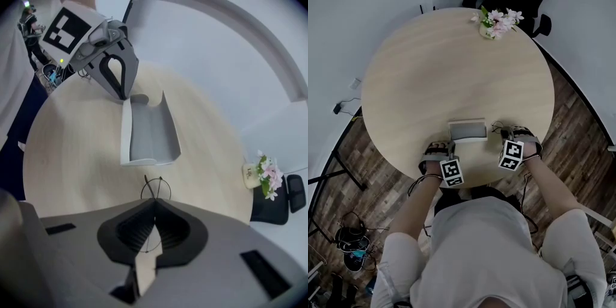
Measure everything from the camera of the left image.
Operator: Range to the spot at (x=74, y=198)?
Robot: It's 10.6 cm away.
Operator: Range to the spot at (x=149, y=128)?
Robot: It's 19.8 cm away.
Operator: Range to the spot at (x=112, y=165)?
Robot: It's 14.6 cm away.
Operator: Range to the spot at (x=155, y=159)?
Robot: It's 17.8 cm away.
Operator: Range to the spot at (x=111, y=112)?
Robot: It's 17.6 cm away.
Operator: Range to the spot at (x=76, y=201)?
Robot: It's 10.5 cm away.
